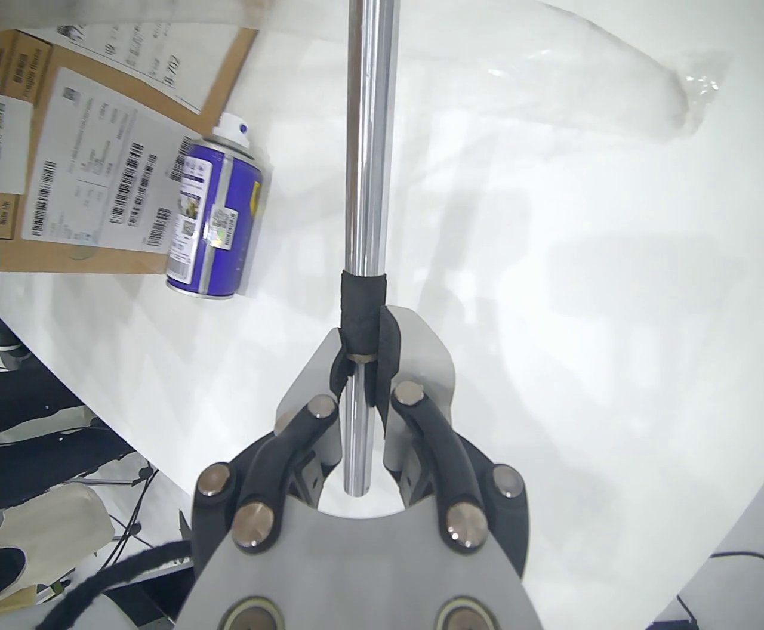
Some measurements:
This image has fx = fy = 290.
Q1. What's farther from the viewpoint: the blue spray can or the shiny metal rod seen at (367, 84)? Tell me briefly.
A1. The more distant is the blue spray can.

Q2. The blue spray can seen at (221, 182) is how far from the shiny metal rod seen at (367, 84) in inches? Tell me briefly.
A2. About 5.3 inches, straight-line.

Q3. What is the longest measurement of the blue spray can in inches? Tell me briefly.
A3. Best guess, 5.0 inches.

